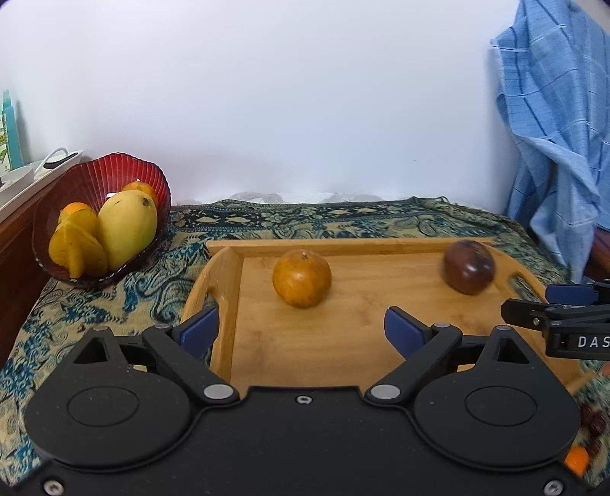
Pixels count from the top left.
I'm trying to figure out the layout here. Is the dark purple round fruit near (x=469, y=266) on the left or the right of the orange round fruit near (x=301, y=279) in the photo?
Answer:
Right
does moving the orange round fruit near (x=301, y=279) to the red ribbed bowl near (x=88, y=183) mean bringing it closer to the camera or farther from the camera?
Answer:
Farther
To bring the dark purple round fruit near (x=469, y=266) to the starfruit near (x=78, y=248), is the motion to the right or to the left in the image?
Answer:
Left
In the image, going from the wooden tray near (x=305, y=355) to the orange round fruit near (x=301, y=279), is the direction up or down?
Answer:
Up
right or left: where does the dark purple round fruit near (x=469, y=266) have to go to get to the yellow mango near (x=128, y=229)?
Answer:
Left
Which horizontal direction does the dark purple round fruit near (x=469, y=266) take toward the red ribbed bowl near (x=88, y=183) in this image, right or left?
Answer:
Left
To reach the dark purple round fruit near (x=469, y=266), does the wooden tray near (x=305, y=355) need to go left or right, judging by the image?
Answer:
Right
